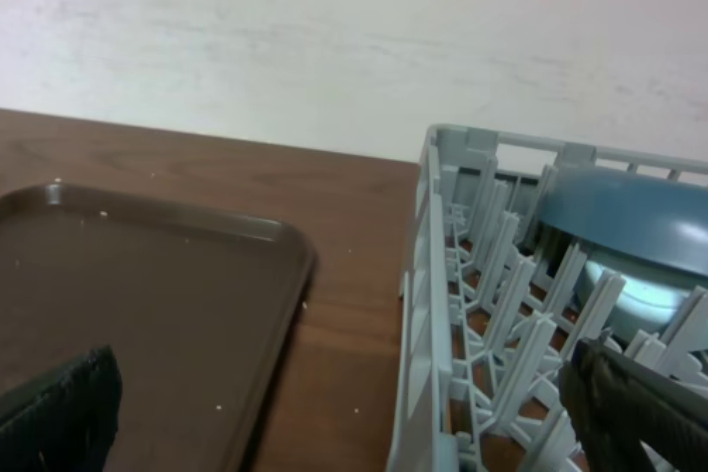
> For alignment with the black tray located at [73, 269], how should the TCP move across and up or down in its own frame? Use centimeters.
21.0 centimeters left, 11.9 centimeters down.
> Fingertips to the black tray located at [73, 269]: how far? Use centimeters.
Roughly 34.1 centimeters.
